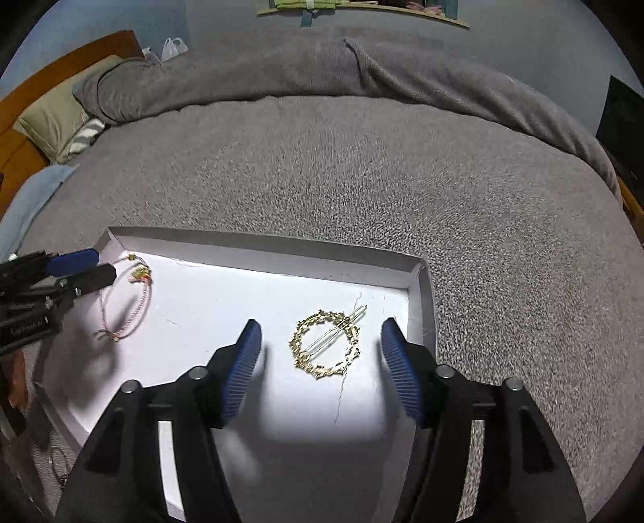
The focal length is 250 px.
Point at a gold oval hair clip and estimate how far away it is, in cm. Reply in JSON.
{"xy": [345, 324], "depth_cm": 14.4}
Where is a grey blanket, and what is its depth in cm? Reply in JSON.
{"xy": [336, 62], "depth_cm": 37.9}
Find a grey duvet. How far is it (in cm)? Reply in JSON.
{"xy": [437, 157], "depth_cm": 25.9}
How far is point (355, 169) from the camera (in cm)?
24.6
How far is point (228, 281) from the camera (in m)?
0.17
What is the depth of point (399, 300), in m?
0.15
